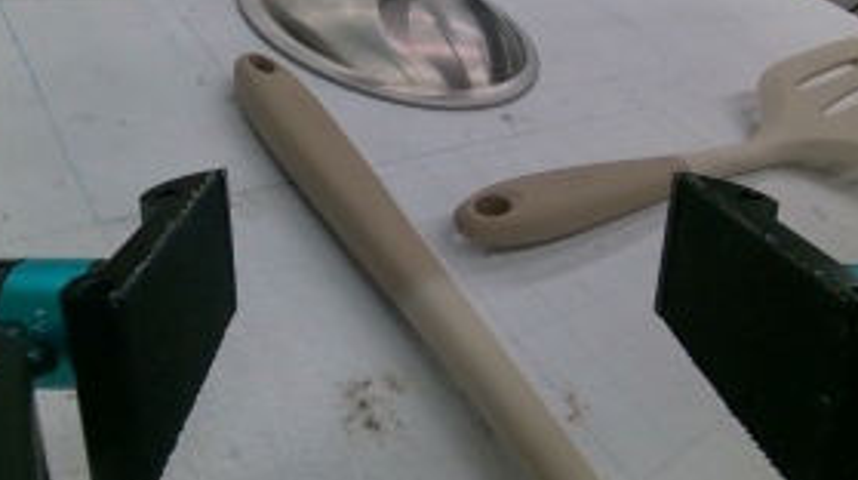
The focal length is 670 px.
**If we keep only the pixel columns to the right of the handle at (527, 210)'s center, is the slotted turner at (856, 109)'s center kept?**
yes

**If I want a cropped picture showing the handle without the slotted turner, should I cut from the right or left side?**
right

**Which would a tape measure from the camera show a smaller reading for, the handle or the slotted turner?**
the handle

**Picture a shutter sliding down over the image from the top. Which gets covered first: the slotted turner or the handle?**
the slotted turner

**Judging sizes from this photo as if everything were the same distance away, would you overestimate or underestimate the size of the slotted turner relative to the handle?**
underestimate

